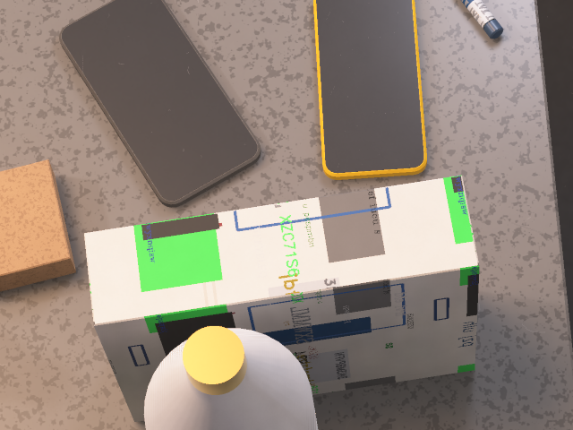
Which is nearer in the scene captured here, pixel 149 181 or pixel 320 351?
pixel 320 351

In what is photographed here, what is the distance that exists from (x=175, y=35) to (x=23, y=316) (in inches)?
8.79

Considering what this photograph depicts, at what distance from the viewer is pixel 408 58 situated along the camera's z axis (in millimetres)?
1398

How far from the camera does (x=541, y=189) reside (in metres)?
1.360

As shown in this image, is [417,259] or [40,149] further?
[40,149]

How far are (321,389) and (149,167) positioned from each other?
195mm

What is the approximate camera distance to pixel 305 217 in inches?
46.27

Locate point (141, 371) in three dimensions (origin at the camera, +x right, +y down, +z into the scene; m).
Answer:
(-0.087, 0.093, 1.232)

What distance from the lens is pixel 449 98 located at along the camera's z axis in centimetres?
139.2

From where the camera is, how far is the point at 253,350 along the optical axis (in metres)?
1.037

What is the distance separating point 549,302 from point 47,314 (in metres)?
0.326

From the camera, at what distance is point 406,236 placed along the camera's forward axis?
1166 millimetres

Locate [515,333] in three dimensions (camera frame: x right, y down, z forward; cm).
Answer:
(14.6, 7.6, 132.0)

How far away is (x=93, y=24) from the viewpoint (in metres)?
1.425

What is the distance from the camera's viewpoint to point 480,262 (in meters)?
1.342

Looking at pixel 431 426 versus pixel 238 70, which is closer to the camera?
pixel 431 426

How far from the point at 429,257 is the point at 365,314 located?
6.2 cm
